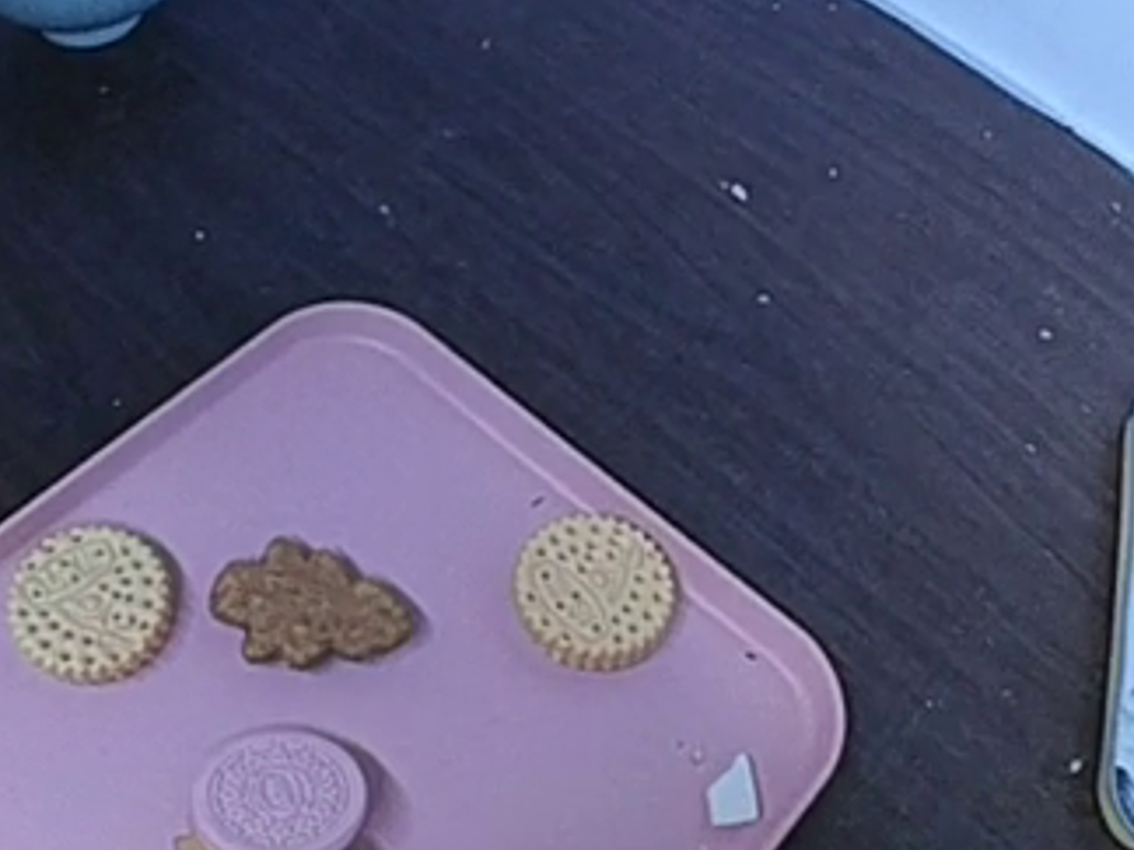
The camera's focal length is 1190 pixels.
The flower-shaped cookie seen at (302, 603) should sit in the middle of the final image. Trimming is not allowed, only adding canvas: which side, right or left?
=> Left
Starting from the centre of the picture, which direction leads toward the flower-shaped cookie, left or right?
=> Left
